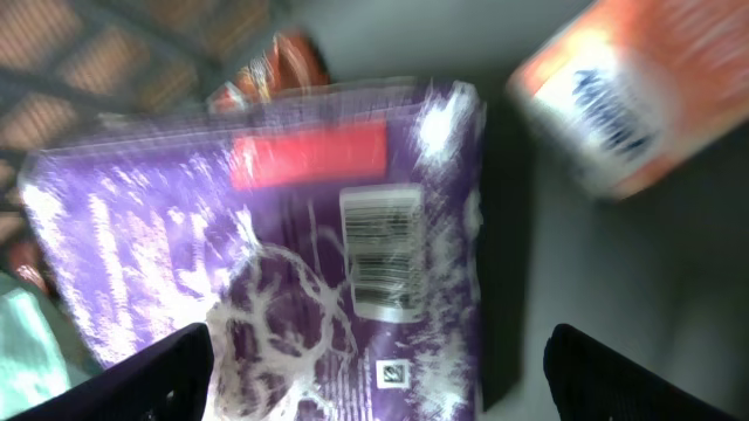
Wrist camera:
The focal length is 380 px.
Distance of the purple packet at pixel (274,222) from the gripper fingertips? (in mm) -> 39
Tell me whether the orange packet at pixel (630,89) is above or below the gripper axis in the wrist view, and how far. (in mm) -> 55 up
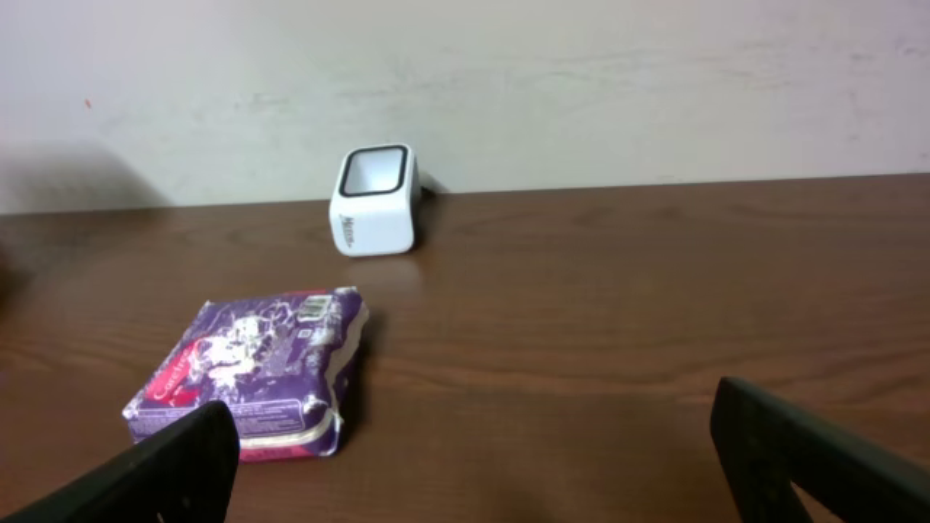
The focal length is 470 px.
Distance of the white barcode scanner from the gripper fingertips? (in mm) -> 422
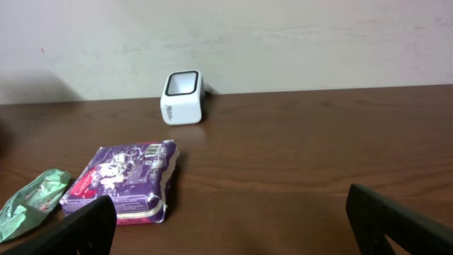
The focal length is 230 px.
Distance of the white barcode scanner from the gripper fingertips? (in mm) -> 422
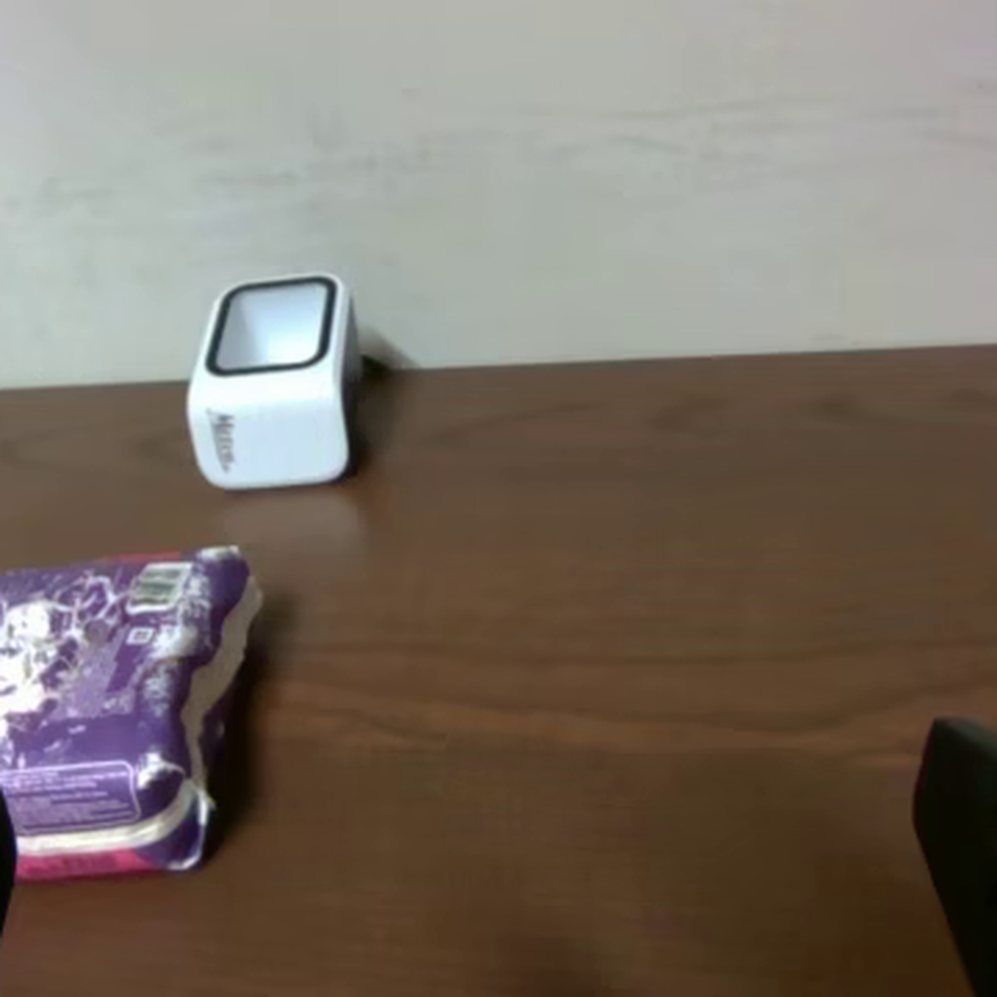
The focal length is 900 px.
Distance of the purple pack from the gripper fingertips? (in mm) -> 245
